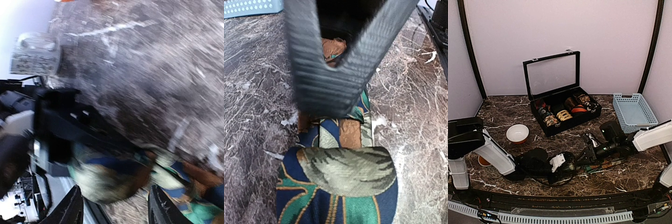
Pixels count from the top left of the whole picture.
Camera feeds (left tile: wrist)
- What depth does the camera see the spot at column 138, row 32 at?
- 15.5 centimeters
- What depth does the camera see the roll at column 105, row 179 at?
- 11.2 centimeters
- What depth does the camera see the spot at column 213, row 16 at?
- 8.9 centimeters
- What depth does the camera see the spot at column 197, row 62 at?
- 10.5 centimeters
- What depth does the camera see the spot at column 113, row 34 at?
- 18.9 centimeters
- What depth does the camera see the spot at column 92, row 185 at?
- 11.5 centimeters
